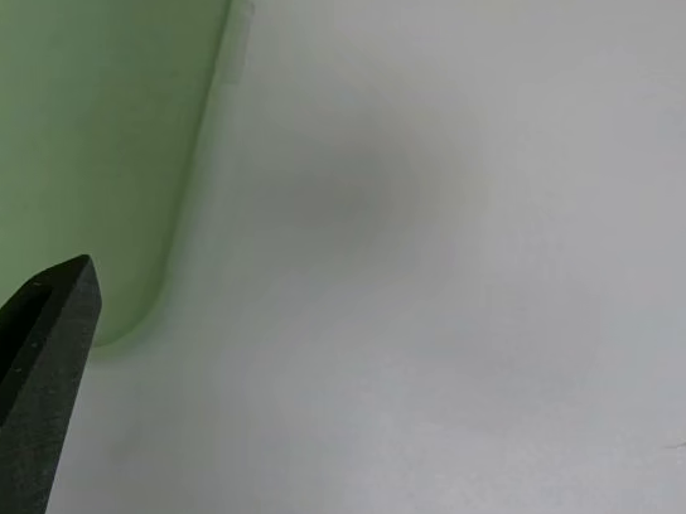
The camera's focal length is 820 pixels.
Query: Checking: how far is the spot at pixel (194, 373) from the spot at pixel (281, 54) in cm?
Result: 12.2
Query: The spot at pixel (22, 329) is how far from the camera in cm?
Result: 10.0
Query: Where along the depth axis is the spot at pixel (508, 171), counting from the camera in cm?
Result: 30.6
Query: Estimate depth: the spot at pixel (28, 267). Report lengths in cm.
Result: 29.6
Query: The spot at pixel (281, 54) closer than 60 centimeters to the lens?
Result: yes
